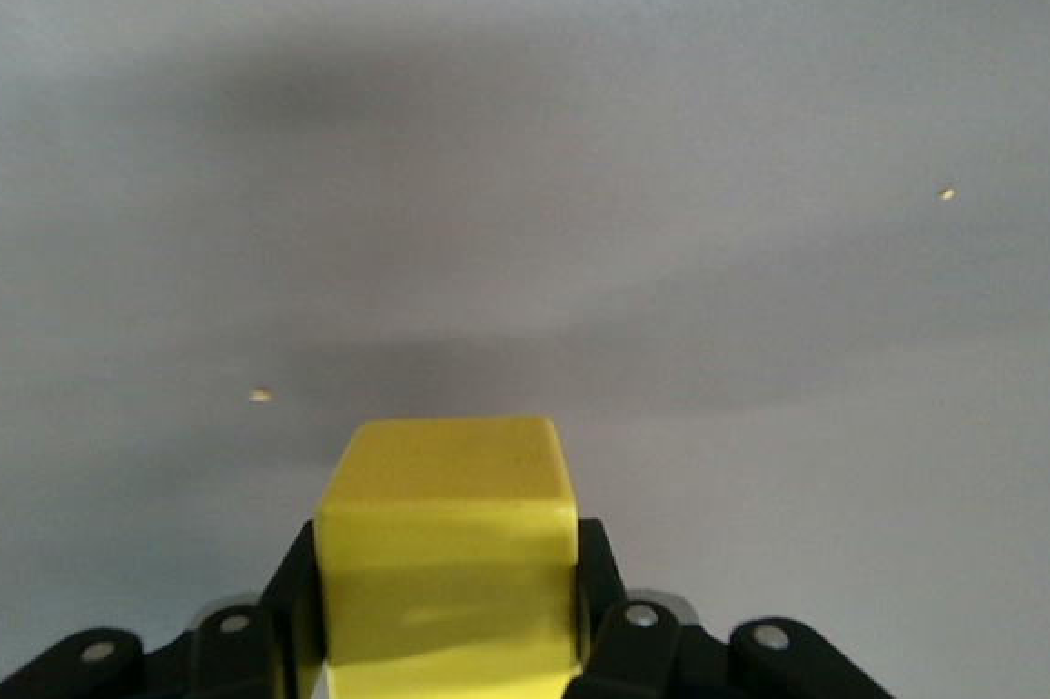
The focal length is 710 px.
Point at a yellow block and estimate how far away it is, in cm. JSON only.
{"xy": [445, 521], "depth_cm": 12.6}
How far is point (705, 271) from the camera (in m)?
0.237
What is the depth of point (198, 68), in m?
0.214
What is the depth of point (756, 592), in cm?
29.5
